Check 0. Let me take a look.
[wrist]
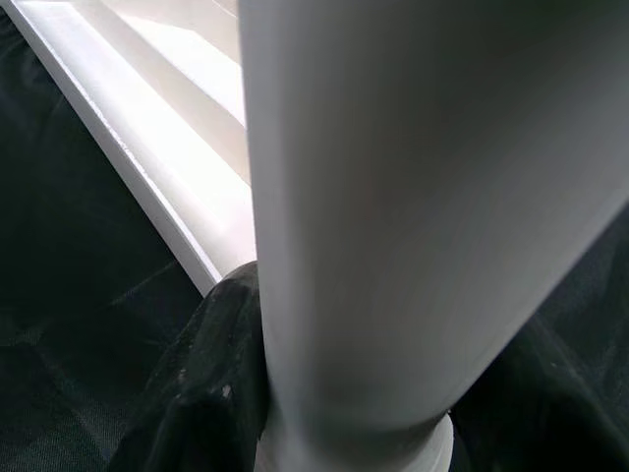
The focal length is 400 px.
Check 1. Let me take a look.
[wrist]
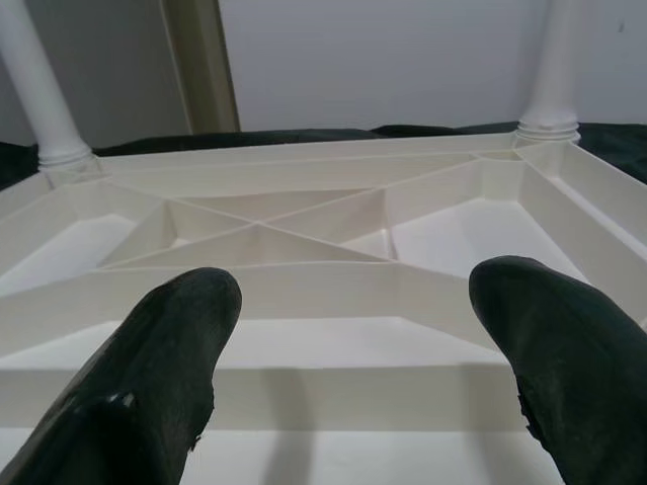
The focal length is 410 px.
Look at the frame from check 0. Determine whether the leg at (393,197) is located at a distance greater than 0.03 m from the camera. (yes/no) Yes
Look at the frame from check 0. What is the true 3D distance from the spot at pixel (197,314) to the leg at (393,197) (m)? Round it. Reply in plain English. Approximately 0.04 m.
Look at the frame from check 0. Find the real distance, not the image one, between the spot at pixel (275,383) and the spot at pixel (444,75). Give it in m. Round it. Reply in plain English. Around 0.05 m.
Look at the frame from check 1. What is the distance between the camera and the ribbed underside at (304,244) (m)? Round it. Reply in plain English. The camera is 0.25 m from the ribbed underside at (304,244).
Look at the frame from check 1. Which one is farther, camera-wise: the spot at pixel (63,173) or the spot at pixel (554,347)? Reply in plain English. The spot at pixel (63,173).
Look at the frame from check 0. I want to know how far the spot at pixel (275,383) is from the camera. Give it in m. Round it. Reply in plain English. 0.07 m from the camera.
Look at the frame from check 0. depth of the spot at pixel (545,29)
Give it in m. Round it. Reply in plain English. Estimated at 0.04 m.
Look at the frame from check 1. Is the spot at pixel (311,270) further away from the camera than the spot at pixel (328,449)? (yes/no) Yes
